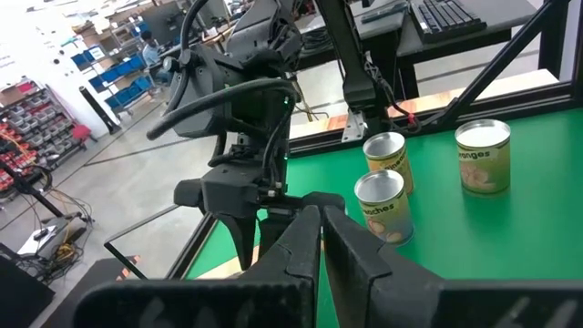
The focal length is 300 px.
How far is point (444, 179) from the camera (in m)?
0.504
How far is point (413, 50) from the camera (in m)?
0.878
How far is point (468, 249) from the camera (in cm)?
38.9
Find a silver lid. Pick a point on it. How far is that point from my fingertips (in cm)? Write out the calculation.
Where the fingertips would meet: at (321, 218), depth ≈ 11.0 cm
Silver lid: at (379, 186), depth ≈ 41.5 cm
Forward = object depth - fingertip depth = 41.5 - 11.0 = 30.5 cm
Right of the fingertips ≈ 11.0 cm
Down from the fingertips ≈ 0.9 cm
Total distance = √(forward² + right² + down²) = √(30.5² + 11.0² + 0.9²) = 32.4 cm
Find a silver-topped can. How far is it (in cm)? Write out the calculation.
Pixel: (383, 148)
Opposite edges: (370, 169), (408, 161)
Apparent span = √((408 - 370)² + (169 - 161)²) = 39 px
True span ≈ 6.2 cm
Depth = focal length · true span / apparent span = 300 · 6.2 / 39 = 47.7 cm
